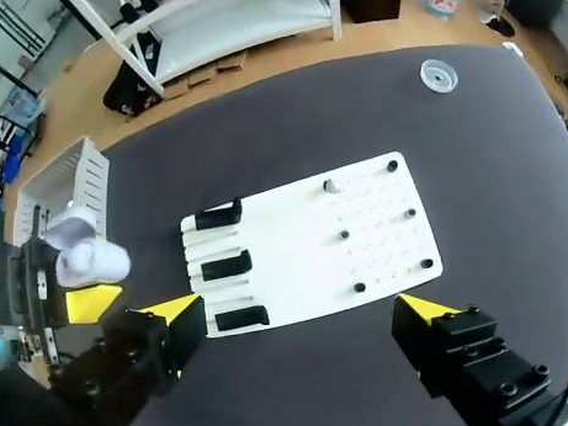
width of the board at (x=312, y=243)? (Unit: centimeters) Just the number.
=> 16.1
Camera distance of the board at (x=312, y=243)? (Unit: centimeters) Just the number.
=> 29.4
